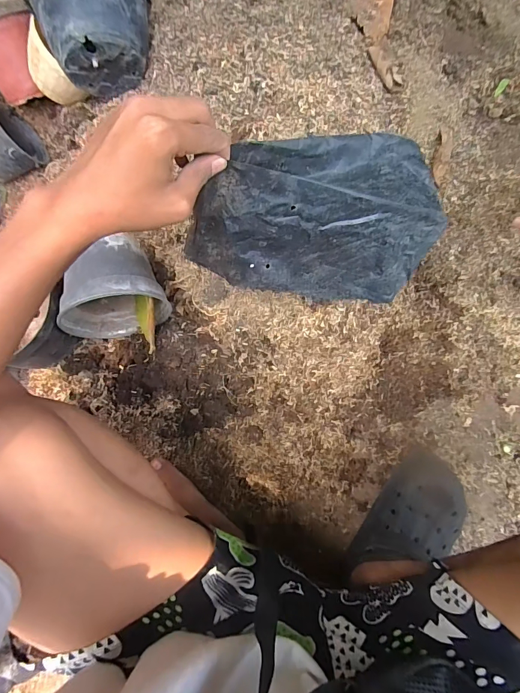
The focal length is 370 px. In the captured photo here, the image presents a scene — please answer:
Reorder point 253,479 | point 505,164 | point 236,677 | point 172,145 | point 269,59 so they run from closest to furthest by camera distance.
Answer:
point 172,145 → point 236,677 → point 269,59 → point 253,479 → point 505,164

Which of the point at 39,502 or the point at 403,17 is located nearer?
the point at 39,502

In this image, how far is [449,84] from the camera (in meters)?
0.613

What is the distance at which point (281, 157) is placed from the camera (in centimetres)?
33.6

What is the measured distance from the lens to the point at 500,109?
0.624 metres

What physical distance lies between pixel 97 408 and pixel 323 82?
506 mm

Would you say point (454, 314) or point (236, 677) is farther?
point (454, 314)

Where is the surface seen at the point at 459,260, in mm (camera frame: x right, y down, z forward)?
(306, -132, 573)

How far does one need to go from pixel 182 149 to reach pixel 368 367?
1.271ft

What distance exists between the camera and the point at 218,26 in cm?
45.9

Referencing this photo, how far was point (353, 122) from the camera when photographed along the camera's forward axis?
18.72 inches

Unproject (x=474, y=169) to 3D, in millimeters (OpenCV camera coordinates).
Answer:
(346, -285, 600)

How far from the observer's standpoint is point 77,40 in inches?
15.89

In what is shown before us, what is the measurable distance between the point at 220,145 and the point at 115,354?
13.83 inches

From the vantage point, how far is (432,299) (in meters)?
0.552

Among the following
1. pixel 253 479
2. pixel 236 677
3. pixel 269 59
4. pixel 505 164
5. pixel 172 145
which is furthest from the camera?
pixel 505 164

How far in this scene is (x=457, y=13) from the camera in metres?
0.635

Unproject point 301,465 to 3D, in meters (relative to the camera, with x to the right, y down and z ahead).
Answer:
(0.059, 0.170, 0.535)

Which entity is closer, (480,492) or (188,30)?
(188,30)

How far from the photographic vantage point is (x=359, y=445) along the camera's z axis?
0.552 meters

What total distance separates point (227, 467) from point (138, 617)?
0.246 metres

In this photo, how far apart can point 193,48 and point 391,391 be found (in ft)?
1.698

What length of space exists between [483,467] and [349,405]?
0.223 metres
